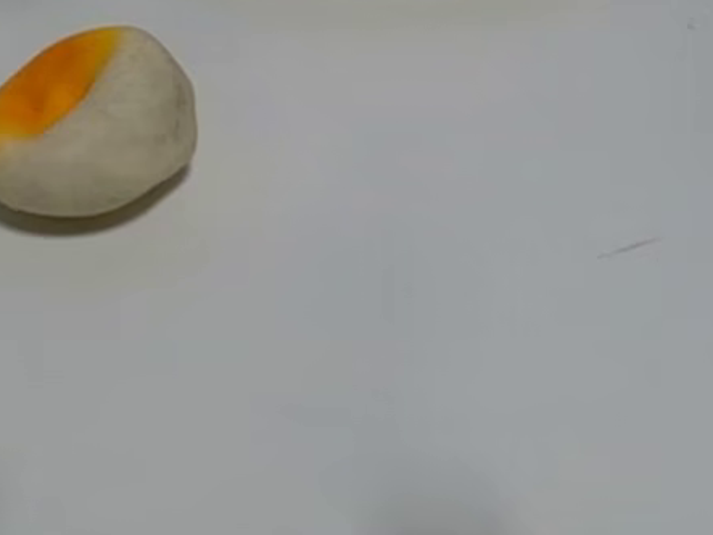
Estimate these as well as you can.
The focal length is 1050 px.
From the camera's viewpoint, is the point at 668,290 closer in than the point at 562,471?
Answer: no
i need the depth for the point at 511,276
Use cm.
Answer: It's 29.0 cm away.
Where along the depth axis is the point at 514,55, counting from the camera? Use cm.
Answer: It's about 37.7 cm away.
Between the point at 316,31 and the point at 92,45, which is nearer the lens?
Answer: the point at 92,45
The point at 185,334 is less than 21 cm from camera, true?
Answer: no
What is the direct line distance between the point at 668,290 and the point at 562,471? Use cm.
Answer: Roughly 7.2 cm in a straight line.
How distant is the point at 511,276 from the point at 185,334? Use cm.
Answer: Just about 8.9 cm.
